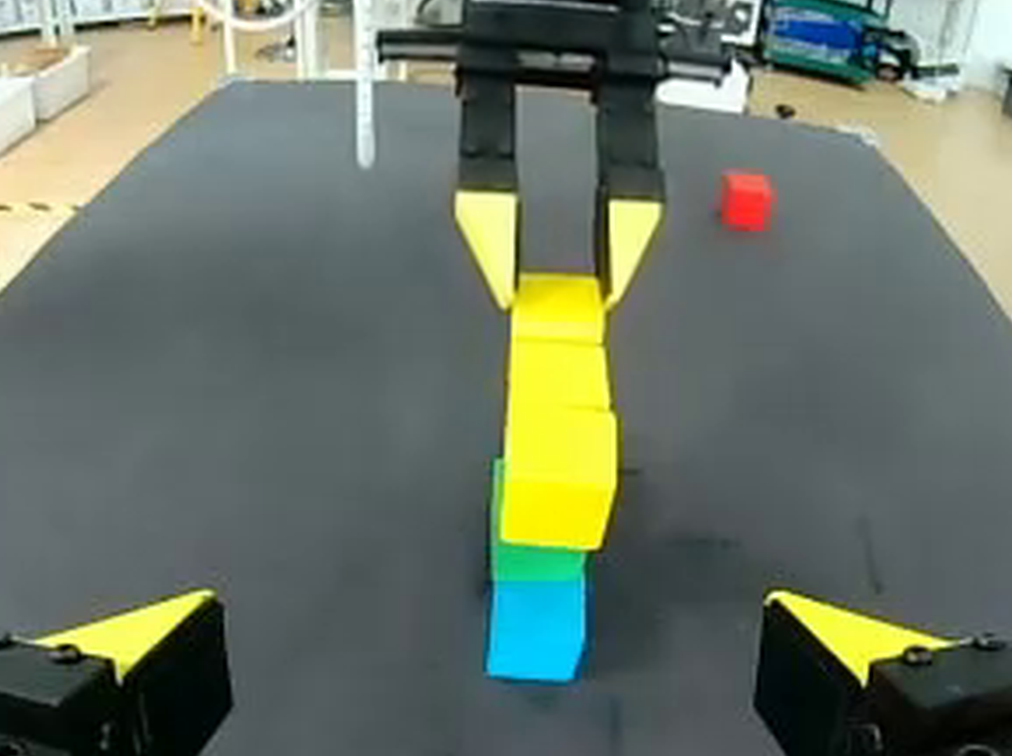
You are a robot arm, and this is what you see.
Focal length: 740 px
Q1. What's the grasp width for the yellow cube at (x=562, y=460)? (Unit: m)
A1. About 0.030 m across.

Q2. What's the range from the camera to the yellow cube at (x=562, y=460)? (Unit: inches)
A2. The depth is 8.0 in.

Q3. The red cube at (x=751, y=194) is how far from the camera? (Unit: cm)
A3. Close to 49.3 cm.

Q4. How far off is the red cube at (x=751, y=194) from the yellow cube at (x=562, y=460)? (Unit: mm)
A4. I'd say 354 mm.

